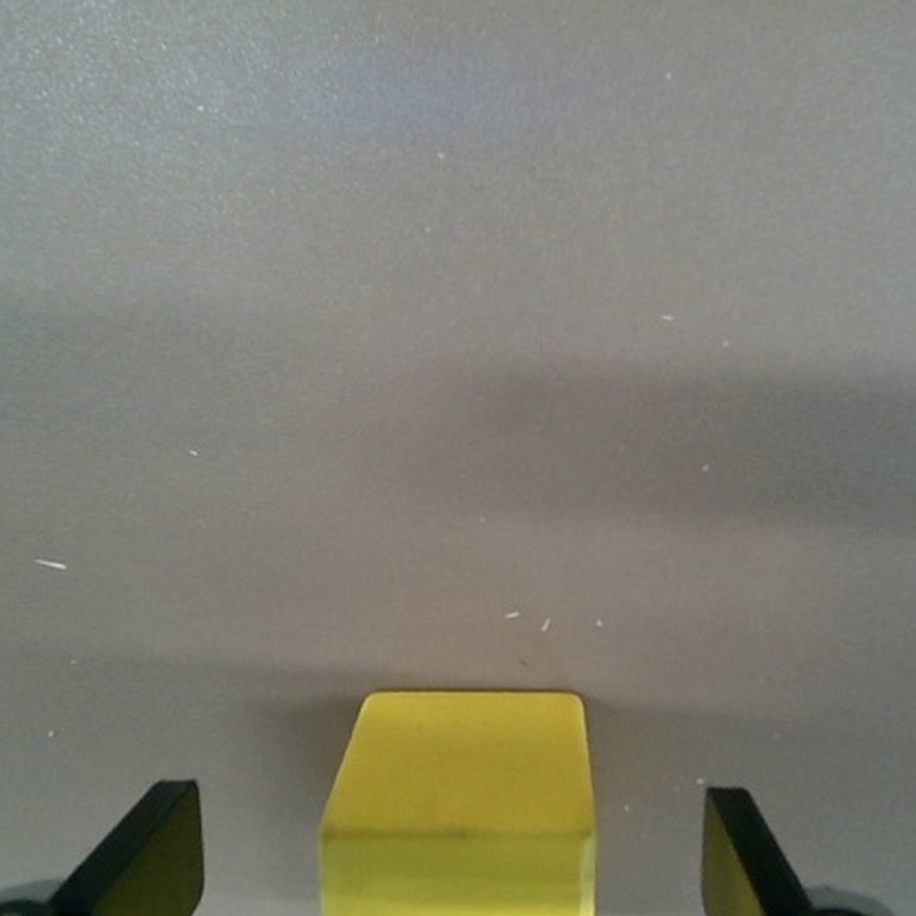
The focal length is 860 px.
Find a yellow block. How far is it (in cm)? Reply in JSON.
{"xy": [459, 815], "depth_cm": 15.3}
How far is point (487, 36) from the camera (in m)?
0.156
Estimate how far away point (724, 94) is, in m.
0.158
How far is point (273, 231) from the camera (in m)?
0.166
